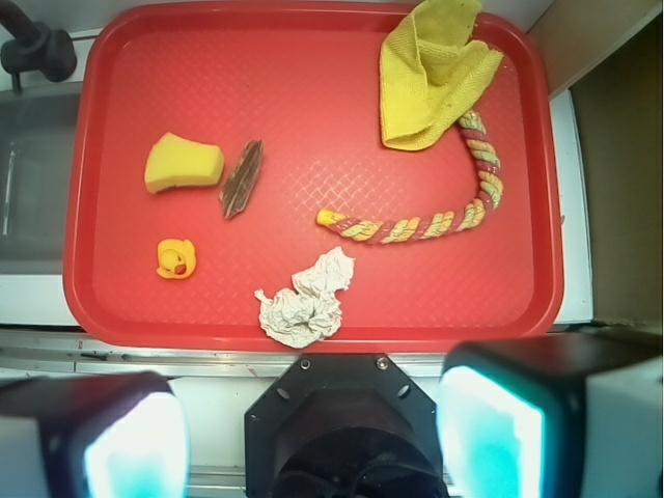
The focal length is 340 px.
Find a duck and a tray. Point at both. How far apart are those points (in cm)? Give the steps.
Duck: pixel (177, 258), depth ≈ 27.4 cm
Tray: pixel (311, 125), depth ≈ 29.6 cm
Gap across the image ≈ 15.8 cm
Depth gap = 29.6 - 27.4 = 2.2 cm
Total distance = √(gap across the image² + depth gap²) = √(15.8² + 2.2²) = 16.0 cm
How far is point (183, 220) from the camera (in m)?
0.289
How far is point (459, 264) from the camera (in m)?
0.290
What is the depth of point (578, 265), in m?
0.297
